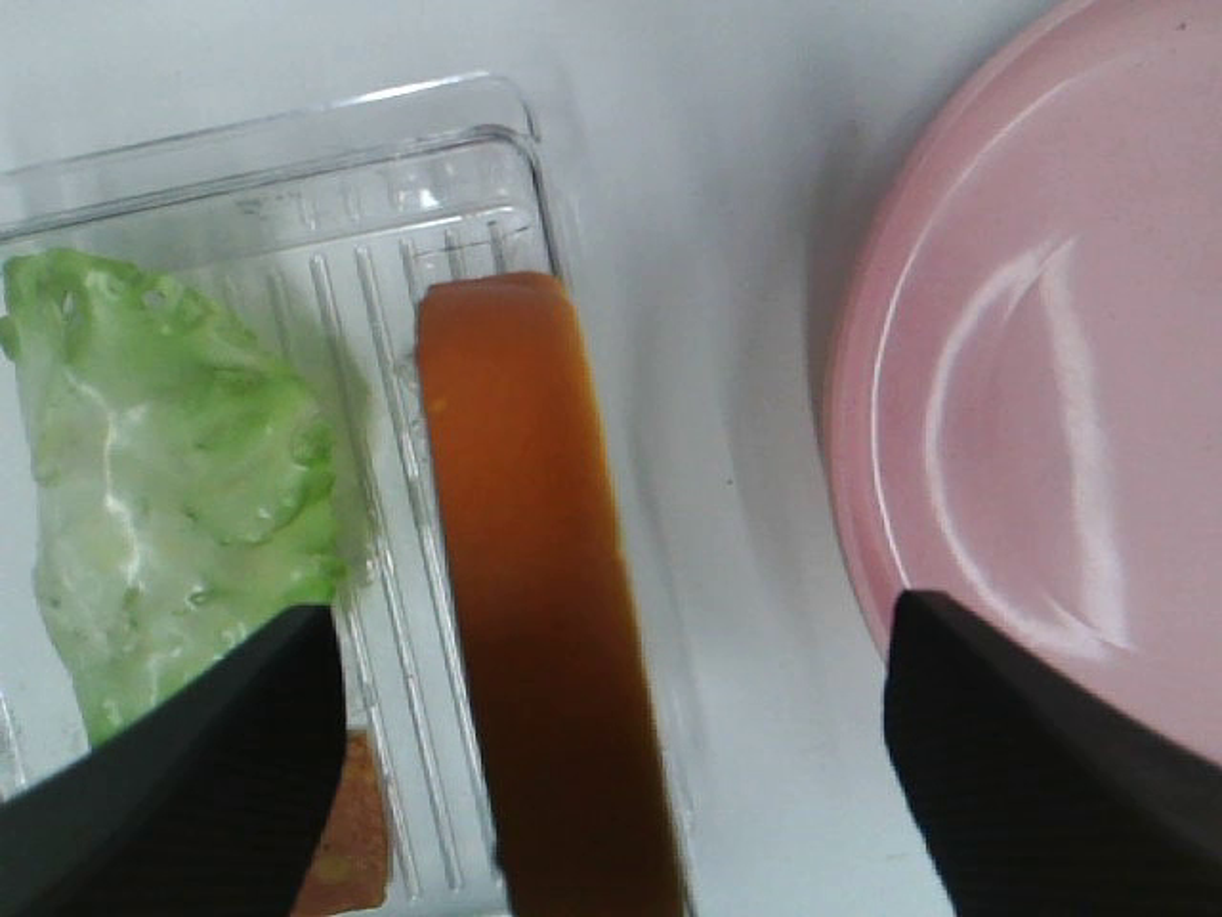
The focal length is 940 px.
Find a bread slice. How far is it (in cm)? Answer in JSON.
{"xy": [545, 631], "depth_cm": 9.4}
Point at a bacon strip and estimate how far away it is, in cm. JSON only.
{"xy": [354, 853], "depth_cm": 23.3}
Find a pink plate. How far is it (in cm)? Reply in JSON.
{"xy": [1030, 421], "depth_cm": 22.4}
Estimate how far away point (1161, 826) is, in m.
0.07
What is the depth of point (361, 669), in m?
0.23
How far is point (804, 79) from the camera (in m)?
0.23
